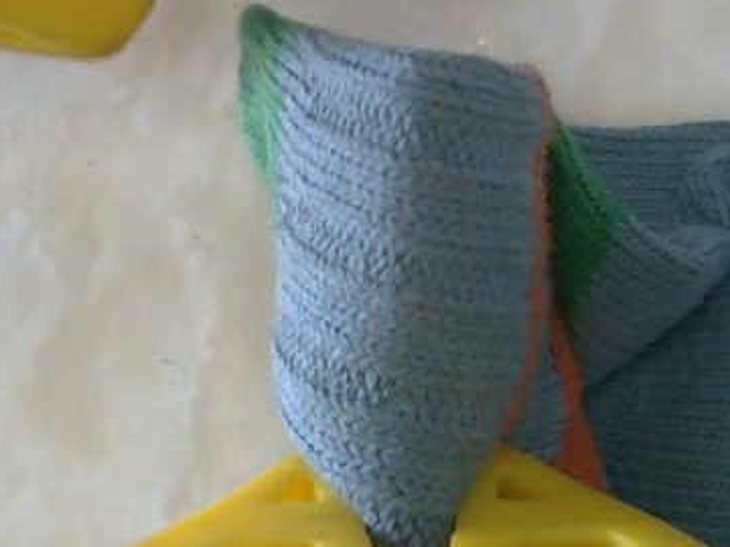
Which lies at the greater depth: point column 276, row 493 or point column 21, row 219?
point column 21, row 219
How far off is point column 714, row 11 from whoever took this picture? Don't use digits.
one hundred twenty millimetres
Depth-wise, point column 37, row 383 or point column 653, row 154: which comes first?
point column 653, row 154
